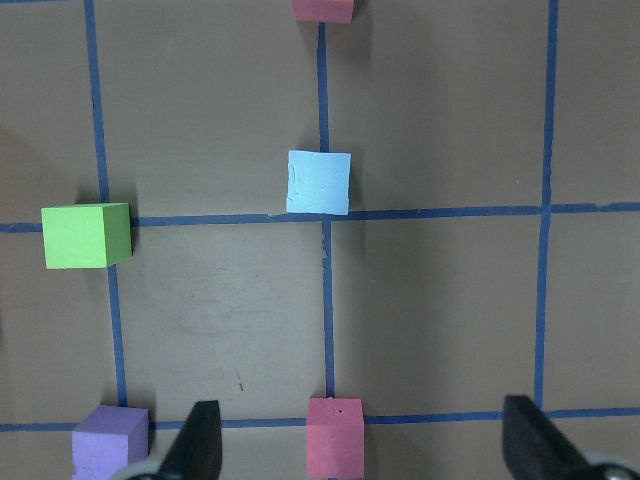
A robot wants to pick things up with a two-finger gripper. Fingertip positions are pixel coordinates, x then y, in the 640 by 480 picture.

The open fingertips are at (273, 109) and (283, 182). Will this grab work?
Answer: No

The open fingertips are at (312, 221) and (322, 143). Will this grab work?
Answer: Yes

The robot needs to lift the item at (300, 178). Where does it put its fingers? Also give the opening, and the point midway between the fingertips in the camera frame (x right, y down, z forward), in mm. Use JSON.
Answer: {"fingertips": [[280, 180], [357, 184]], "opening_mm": 78, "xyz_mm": [-4, -61, 475]}

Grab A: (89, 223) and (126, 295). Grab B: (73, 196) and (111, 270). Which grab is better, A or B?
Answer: B

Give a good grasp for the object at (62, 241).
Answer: [[89, 195], [91, 271]]

